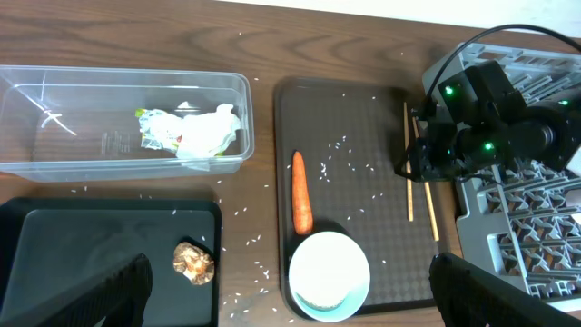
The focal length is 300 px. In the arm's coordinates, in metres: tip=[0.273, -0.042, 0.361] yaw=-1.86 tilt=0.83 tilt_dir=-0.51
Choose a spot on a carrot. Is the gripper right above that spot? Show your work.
Carrot: pixel (301, 203)
Where the gripper would land: (231, 269)
Gap right in the image ~ 0.099 m
Gap up in the image ~ 0.099 m
Image right, in the arm's axes = (cos(yaw), sin(yaw)) = (cos(-1.86), sin(-1.86)) = (-0.285, -0.958)
Image up, in the arm's axes = (-sin(yaw), cos(yaw)) = (0.958, -0.285)
Move = gap right * image right + gap up * image up = 0.099 * (-0.285, -0.958) + 0.099 * (0.958, -0.285) = (0.067, -0.123) m
New position = tip + move = (0.273, -0.042) + (0.067, -0.123) = (0.340, -0.165) m
Distance to move = sqrt(0.067**2 + (-0.123)**2) = 0.140 m
Lined up (within 0.02 m)? 0.140 >= 0.02, so no
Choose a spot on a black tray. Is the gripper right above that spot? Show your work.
Black tray: pixel (67, 236)
Where the gripper would land: (231, 269)
Gap right in the image ~ -0.223 m
Gap up in the image ~ 0.038 m
Image right, in the arm's axes = (cos(yaw), sin(yaw)) = (cos(-1.86), sin(-1.86)) = (-0.285, -0.958)
Image up, in the arm's axes = (-sin(yaw), cos(yaw)) = (0.958, -0.285)
Move = gap right * image right + gap up * image up = -0.223 * (-0.285, -0.958) + 0.038 * (0.958, -0.285) = (0.100, 0.203) m
New position = tip + move = (0.273, -0.042) + (0.100, 0.203) = (0.373, 0.161) m
Distance to move = sqrt(0.100**2 + 0.203**2) = 0.226 m
Lined up (within 0.02 m)? 0.226 >= 0.02, so no
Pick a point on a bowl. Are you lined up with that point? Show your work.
Bowl: pixel (329, 277)
Where the gripper would land: (231, 269)
Gap right in the image ~ 0.147 m
Gap up in the image ~ -0.010 m
Image right, in the arm's axes = (cos(yaw), sin(yaw)) = (cos(-1.86), sin(-1.86)) = (-0.285, -0.958)
Image up, in the arm's axes = (-sin(yaw), cos(yaw)) = (0.958, -0.285)
Move = gap right * image right + gap up * image up = 0.147 * (-0.285, -0.958) + (-0.010) * (0.958, -0.285) = (-0.051, -0.138) m
New position = tip + move = (0.273, -0.042) + (-0.051, -0.138) = (0.222, -0.180) m
Distance to move = sqrt((-0.051)**2 + (-0.138)**2) = 0.147 m
Lined up (within 0.02 m)? 0.147 >= 0.02, so no
